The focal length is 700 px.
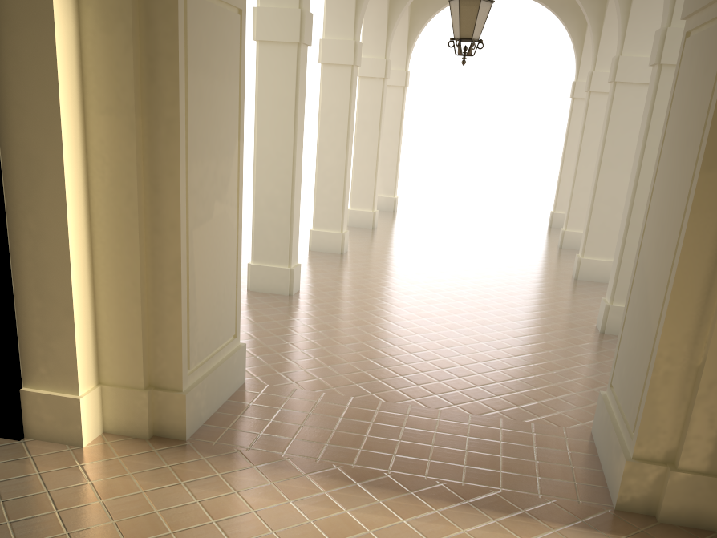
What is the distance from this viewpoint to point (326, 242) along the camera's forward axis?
14.6 meters

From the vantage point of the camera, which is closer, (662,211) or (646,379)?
(646,379)

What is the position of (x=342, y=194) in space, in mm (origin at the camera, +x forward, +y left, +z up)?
(14430, 331, 1465)

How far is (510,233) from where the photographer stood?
19.3 m

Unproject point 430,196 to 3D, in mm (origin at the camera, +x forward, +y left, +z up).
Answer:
(27543, -2732, 2727)

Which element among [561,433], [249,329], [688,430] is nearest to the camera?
[688,430]

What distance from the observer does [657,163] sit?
6.02m

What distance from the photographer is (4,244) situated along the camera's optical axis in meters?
5.29

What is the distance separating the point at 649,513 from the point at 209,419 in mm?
3759

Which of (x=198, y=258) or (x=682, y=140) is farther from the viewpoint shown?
(x=198, y=258)

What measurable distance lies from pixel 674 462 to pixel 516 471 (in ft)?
4.01

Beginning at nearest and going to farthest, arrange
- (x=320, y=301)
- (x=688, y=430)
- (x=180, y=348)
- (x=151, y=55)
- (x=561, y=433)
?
(x=688, y=430), (x=151, y=55), (x=180, y=348), (x=561, y=433), (x=320, y=301)

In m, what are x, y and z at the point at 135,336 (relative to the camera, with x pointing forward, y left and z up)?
(5.64, 1.80, -0.54)

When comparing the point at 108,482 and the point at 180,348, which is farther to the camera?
the point at 180,348

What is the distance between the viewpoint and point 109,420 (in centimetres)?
580

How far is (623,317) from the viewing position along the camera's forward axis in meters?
6.31

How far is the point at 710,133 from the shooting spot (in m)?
4.69

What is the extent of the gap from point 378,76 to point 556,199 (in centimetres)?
686

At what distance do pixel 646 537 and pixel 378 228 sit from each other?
14063 mm

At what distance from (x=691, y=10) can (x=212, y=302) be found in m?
4.41

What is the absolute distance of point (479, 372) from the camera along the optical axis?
8.08 metres

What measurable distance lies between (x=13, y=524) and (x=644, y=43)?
12.5 meters

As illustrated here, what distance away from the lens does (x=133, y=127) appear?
5.31 metres
